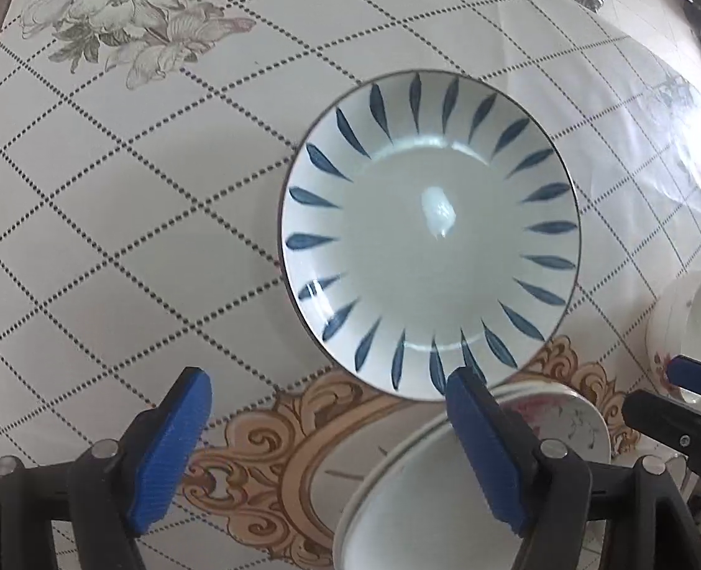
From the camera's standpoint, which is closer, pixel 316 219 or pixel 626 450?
pixel 316 219

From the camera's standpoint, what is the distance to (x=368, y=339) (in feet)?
0.71

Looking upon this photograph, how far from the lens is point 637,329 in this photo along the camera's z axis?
281 millimetres

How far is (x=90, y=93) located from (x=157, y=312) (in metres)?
0.16

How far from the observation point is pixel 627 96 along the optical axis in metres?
0.26

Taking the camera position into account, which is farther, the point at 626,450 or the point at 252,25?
the point at 626,450

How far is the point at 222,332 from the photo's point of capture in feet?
0.72

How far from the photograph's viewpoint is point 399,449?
20.0cm

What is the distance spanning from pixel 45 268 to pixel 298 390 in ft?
0.62

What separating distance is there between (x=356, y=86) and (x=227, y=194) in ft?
0.35

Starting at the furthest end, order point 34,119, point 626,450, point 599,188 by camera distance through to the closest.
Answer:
point 626,450 > point 599,188 > point 34,119

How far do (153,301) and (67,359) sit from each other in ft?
0.27

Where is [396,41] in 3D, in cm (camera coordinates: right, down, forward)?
(3.4, -16.6, 22.2)

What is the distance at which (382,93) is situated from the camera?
0.20 meters

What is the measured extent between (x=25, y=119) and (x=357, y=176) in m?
0.25

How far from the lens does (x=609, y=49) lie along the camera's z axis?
0.26 meters

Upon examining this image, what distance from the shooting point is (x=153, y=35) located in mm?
192

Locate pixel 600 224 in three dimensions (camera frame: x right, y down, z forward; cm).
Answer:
(20.8, -4.7, 26.2)

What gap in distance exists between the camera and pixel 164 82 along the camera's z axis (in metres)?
0.20

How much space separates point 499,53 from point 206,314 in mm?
281

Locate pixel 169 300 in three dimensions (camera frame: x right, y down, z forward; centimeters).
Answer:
(-10.9, 1.0, 21.1)

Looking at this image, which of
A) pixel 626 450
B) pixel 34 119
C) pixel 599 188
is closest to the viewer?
pixel 34 119

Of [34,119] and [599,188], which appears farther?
[599,188]
